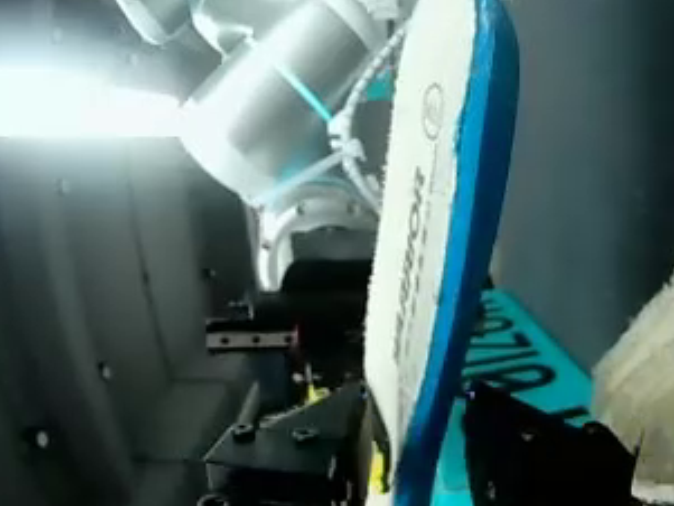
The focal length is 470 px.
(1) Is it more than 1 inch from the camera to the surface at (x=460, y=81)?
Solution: yes
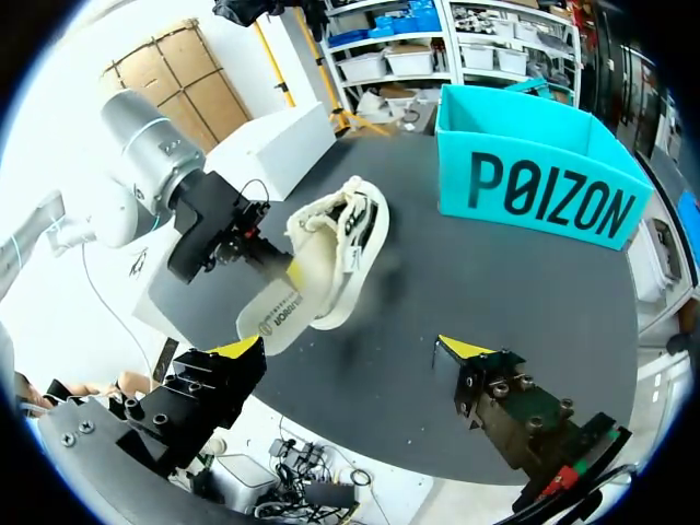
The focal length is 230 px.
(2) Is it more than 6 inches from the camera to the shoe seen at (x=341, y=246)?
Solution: yes
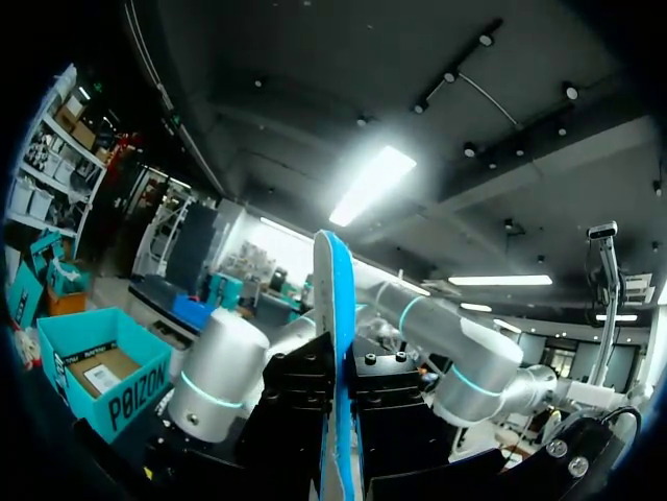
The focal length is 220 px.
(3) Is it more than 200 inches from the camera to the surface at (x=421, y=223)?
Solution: no
